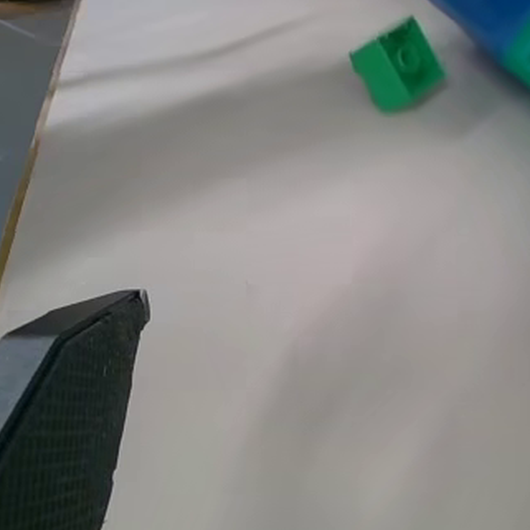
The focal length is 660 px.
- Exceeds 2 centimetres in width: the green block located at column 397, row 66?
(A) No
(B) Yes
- B
